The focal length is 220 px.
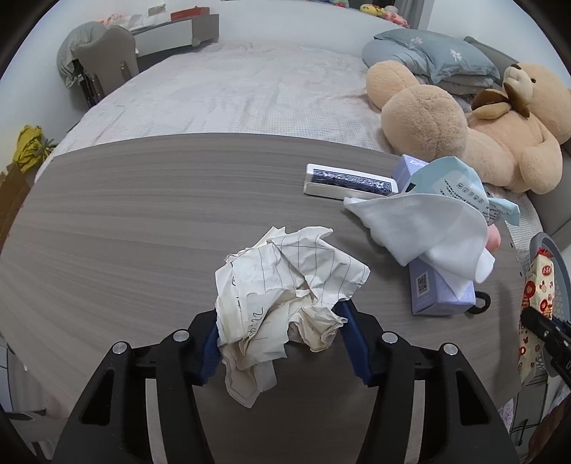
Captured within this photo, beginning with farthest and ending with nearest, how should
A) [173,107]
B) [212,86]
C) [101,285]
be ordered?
[212,86] > [173,107] > [101,285]

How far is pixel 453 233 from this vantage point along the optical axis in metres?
0.092

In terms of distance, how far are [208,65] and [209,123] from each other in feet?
1.936

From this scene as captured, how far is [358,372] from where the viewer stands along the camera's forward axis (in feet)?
0.234

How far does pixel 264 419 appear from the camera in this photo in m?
0.095

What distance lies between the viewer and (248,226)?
0.163 metres

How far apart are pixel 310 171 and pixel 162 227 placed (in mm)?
130

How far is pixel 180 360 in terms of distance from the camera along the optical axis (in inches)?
2.42

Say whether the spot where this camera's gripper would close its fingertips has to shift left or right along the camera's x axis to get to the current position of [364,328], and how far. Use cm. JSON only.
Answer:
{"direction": "right", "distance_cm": 3.3}

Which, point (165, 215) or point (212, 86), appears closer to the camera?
point (165, 215)

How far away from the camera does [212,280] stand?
5.45 inches

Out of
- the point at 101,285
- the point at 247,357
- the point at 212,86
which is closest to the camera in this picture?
the point at 247,357

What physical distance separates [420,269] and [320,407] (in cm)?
11.6

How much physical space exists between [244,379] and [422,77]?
4.025ft

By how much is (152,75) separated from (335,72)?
32.61 inches

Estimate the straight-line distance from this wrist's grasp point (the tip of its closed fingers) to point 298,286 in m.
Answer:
0.034

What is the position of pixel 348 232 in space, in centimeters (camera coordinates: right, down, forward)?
(4.9, -0.5, 16.9)

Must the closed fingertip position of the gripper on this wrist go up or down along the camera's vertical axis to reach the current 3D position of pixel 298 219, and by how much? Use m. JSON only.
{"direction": "up", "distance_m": 0.050}

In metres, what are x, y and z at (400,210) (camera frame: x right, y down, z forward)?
(0.066, -0.017, 0.113)

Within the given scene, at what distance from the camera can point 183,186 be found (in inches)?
7.08

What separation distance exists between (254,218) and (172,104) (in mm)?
541

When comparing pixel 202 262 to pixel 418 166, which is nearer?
pixel 202 262

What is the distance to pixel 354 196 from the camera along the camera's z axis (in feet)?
0.589

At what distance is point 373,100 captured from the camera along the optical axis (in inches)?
20.83

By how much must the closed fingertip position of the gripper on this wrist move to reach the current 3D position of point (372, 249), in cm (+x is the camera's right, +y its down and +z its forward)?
(6.8, -2.7, 3.2)

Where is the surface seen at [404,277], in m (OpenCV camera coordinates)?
(0.093, 0.030, 0.151)
